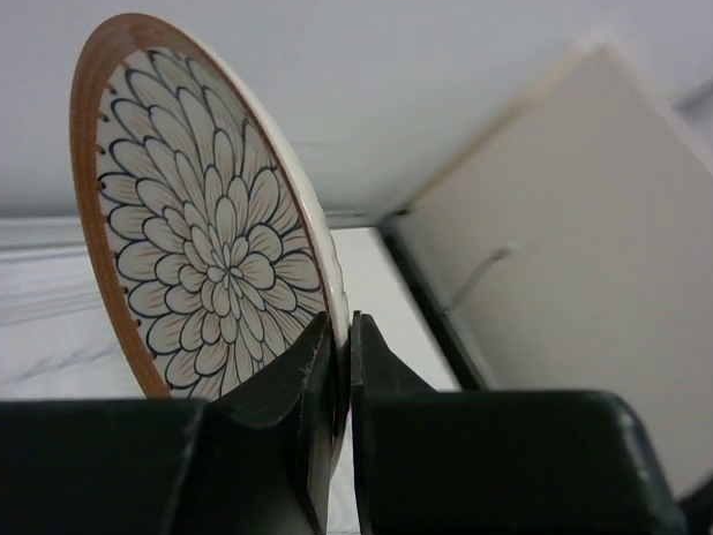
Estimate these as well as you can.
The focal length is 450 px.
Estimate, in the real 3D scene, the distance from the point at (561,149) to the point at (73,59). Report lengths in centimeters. About 84.4 cm.
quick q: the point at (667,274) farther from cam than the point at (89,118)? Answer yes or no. Yes.
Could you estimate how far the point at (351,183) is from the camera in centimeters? Its depth is about 94.8 cm.
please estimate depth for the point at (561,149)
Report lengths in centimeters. Looks like 91.4 cm.
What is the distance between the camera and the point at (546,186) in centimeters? The point at (546,186) sits about 94.6 cm away.
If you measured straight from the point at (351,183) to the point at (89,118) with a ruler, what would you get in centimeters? Around 76.7 cm.
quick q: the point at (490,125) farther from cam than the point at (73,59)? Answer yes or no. Yes.
